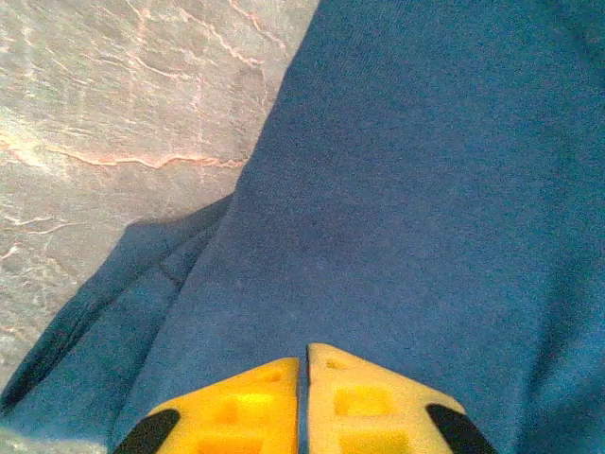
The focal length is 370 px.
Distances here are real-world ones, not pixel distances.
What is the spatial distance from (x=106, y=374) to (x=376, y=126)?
123 mm

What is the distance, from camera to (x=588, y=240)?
126 millimetres

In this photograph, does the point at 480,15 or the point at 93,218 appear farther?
the point at 93,218

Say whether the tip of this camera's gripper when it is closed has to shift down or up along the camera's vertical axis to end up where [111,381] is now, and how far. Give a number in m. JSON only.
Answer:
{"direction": "down", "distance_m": 0.018}

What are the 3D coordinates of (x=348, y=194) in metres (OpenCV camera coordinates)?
(0.017, -0.011, 0.125)

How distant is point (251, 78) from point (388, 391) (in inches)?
4.00

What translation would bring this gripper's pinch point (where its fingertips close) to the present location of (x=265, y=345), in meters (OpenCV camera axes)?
(-0.013, 0.007, 0.039)

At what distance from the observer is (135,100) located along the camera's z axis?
0.412 feet

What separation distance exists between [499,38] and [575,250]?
0.249 ft

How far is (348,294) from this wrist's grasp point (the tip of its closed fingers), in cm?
4.4

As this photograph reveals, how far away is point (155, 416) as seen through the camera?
63 mm

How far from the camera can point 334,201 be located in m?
0.125

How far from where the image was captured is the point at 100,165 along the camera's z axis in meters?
0.131

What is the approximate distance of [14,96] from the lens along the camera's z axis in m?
0.126

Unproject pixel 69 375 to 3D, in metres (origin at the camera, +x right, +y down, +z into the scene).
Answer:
(-0.076, 0.049, 0.122)

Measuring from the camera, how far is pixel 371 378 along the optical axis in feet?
0.242

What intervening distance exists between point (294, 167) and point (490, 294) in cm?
8.3

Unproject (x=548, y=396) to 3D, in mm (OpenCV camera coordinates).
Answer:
(91, 61, 133)

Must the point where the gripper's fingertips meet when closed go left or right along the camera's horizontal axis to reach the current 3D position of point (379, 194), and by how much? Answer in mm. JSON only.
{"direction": "right", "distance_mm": 26}

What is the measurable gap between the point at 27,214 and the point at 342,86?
122 mm

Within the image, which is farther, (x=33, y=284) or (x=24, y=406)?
(x=33, y=284)

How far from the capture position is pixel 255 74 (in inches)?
4.83

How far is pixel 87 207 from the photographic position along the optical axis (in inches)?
5.29

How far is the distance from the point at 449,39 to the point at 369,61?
0.086 feet
